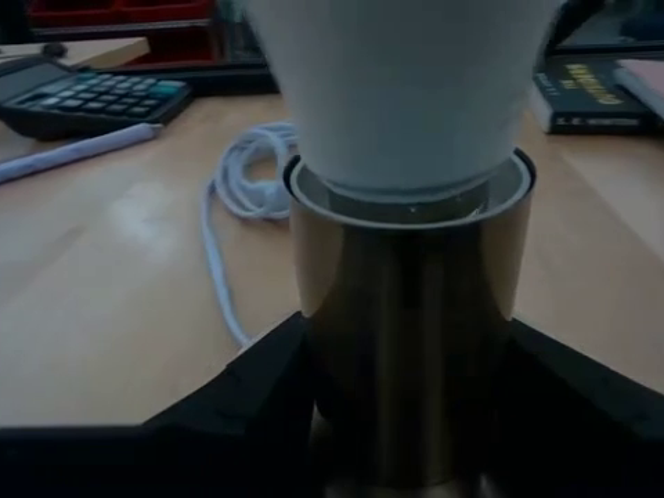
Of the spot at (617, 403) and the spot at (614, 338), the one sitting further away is the spot at (614, 338).
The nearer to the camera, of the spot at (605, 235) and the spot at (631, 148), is the spot at (605, 235).
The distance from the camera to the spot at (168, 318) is 164 mm.
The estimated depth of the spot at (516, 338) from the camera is 86 mm.
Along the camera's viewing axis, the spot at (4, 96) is 348 mm out.
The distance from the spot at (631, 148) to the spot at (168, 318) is 272 mm.
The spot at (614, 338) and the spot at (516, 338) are 73 mm apart.
